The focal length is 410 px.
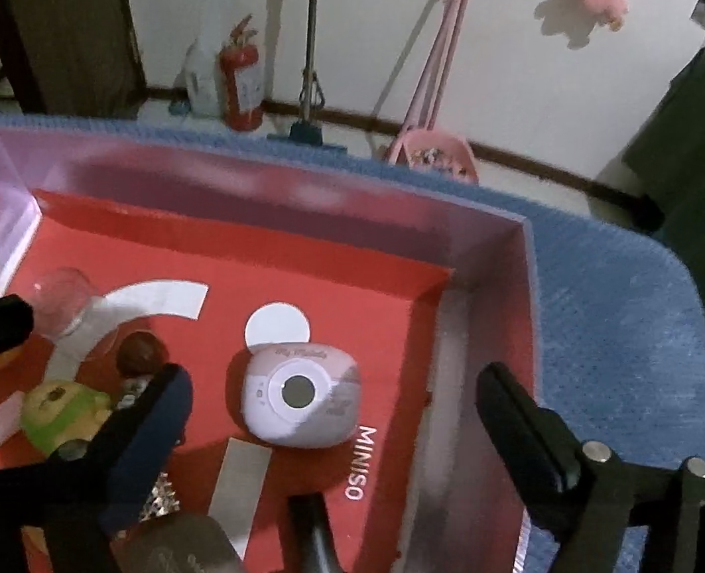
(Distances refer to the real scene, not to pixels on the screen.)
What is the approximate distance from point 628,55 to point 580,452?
51.81 inches

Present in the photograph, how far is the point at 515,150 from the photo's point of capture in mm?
1282

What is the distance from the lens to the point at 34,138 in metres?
0.172

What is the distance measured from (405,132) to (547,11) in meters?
0.583

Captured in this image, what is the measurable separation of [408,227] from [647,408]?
19.7 cm

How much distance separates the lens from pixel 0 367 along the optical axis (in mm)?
154

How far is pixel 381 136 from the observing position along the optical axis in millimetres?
1340

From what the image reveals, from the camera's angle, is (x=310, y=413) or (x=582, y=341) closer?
(x=310, y=413)

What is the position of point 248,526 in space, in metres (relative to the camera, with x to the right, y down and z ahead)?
(-0.044, 0.107, 0.153)

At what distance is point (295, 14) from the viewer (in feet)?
3.295

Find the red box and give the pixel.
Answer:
(483,262)

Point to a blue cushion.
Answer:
[617, 329]

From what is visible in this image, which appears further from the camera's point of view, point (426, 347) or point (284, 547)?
point (426, 347)

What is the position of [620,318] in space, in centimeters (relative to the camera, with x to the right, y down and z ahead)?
(18.2, 2.5, 23.3)

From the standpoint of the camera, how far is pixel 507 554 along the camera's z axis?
10.4cm

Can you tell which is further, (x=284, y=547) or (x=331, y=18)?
(x=331, y=18)

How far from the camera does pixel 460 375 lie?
19.2 centimetres

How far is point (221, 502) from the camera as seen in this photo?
157mm

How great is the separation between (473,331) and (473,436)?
0.170ft
